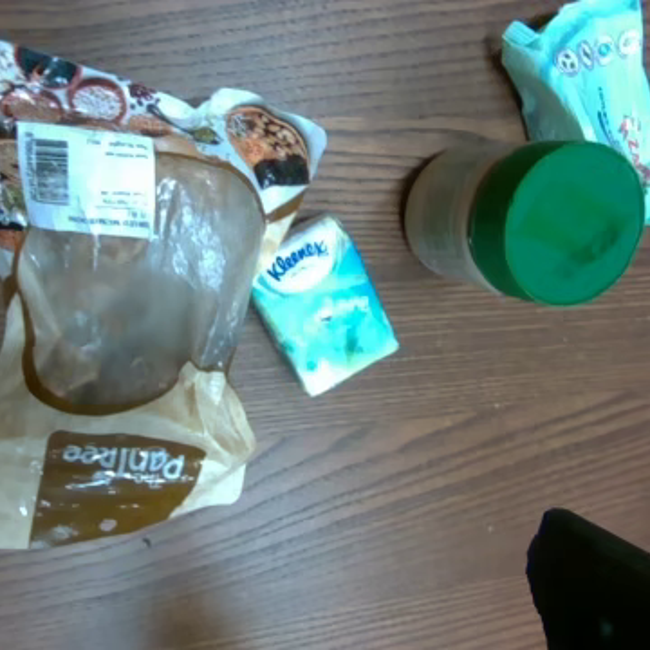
Before the grasp: does the green-lidded jar fit within a 10 cm grip aperture? True or false?

true

I'm curious how wide the small Kleenex pack seen at (315, 298) is.

5.2 cm

What's the 3D distance the small Kleenex pack seen at (315, 298) to the green-lidded jar seen at (524, 213)?

9.5 cm

